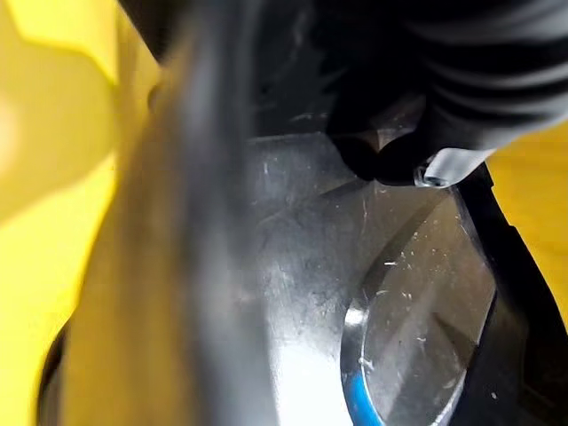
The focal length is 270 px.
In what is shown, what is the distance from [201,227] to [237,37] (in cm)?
5.3

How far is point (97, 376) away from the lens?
9.6 centimetres

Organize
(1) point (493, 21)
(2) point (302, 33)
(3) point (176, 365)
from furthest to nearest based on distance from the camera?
(2) point (302, 33)
(1) point (493, 21)
(3) point (176, 365)

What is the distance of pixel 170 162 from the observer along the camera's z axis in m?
0.080

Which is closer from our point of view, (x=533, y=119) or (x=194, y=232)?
(x=194, y=232)

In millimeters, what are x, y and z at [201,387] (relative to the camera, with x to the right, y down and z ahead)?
(-24, 45, 71)

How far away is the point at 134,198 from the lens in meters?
0.087

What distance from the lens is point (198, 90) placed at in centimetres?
6.7

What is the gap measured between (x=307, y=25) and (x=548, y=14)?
0.093m

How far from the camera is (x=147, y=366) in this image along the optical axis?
0.267ft

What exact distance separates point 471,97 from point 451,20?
3.5 cm

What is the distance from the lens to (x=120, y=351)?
9.1 cm

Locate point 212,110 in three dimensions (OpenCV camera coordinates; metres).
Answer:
(-0.022, -0.030, 0.073)

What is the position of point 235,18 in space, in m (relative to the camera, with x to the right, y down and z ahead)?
(-0.015, -0.051, 0.068)

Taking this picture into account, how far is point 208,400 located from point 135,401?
0.048 m

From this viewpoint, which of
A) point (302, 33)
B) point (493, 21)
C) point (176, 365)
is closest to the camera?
point (176, 365)

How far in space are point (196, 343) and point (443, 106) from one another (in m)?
0.127

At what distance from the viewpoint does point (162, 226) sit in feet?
0.274

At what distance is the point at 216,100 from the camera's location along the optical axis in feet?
0.235

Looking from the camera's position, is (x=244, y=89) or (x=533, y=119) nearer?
(x=244, y=89)

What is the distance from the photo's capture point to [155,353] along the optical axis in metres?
0.078
